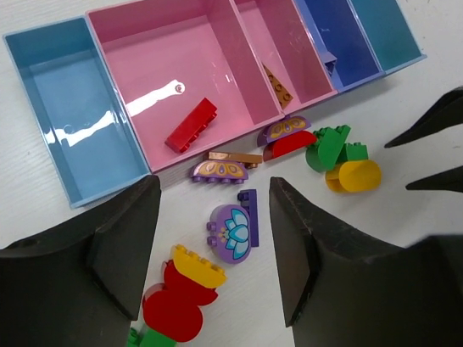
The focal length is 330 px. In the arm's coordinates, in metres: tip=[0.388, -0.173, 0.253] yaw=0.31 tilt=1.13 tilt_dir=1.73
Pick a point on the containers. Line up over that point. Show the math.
Containers: pixel (113, 123)
Going straight down, the gripper lands at: (159, 206)
Error right in the picture ~ -0.056 m
Error up in the picture ~ 0.090 m
Picture right, in the arm's axes = (cos(yaw), sin(yaw)) = (cos(0.31), sin(0.31)) = (0.952, 0.305)
Picture up, in the arm's axes = (-sin(yaw), cos(yaw)) = (-0.305, 0.952)
Move = error right * picture right + error up * picture up = -0.056 * (0.952, 0.305) + 0.090 * (-0.305, 0.952) = (-0.081, 0.069) m
New position = tip + move = (0.388, -0.173) + (-0.081, 0.069) = (0.307, -0.104) m
Length of the move = sqrt((-0.081)**2 + 0.069**2) = 0.106 m
Lined up before moving (within 0.02 m)? 0.106 >= 0.02, so no
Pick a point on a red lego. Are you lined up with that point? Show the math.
Red lego: pixel (191, 125)
Going straight down, the gripper lands at: (159, 206)
Error right in the picture ~ 0.028 m
Error up in the picture ~ 0.087 m
Picture right, in the arm's axes = (cos(yaw), sin(yaw)) = (cos(0.31), sin(0.31)) = (0.952, 0.305)
Picture up, in the arm's axes = (-sin(yaw), cos(yaw)) = (-0.305, 0.952)
Move = error right * picture right + error up * picture up = 0.028 * (0.952, 0.305) + 0.087 * (-0.305, 0.952) = (0.000, 0.091) m
New position = tip + move = (0.388, -0.173) + (0.000, 0.091) = (0.388, -0.082) m
Length of the move = sqrt(0.000**2 + 0.091**2) = 0.091 m
Lined up (within 0.02 m)? 0.091 >= 0.02, so no
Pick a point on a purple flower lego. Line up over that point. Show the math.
Purple flower lego: pixel (233, 232)
Going straight down, the gripper lands at: (159, 206)
Error right in the picture ~ 0.078 m
Error up in the picture ~ -0.028 m
Picture right, in the arm's axes = (cos(yaw), sin(yaw)) = (cos(0.31), sin(0.31)) = (0.952, 0.305)
Picture up, in the arm's axes = (-sin(yaw), cos(yaw)) = (-0.305, 0.952)
Move = error right * picture right + error up * picture up = 0.078 * (0.952, 0.305) + (-0.028) * (-0.305, 0.952) = (0.083, -0.003) m
New position = tip + move = (0.388, -0.173) + (0.083, -0.003) = (0.471, -0.176) m
Length of the move = sqrt(0.083**2 + (-0.003)**2) = 0.083 m
Lined up before moving (within 0.02 m)? 0.083 >= 0.02, so no
